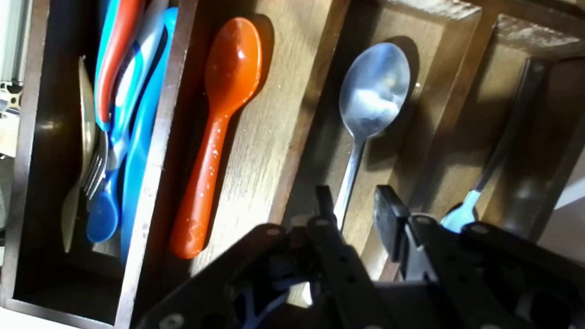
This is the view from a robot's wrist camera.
dist the metal spoon seen at <374, 87> to the orange spoon seen at <233, 68>: 8.5 cm
point <120, 98> depth value: 19.7 cm
range to point <400, 124>: 21.8 cm
the light-blue bowl seen at <463, 211> to point <400, 124> straight line: 7.3 cm
distance camera to the orange spoon seen at <233, 68>: 20.0 cm
the light-blue bowl seen at <463, 211> distance to camera: 22.5 cm
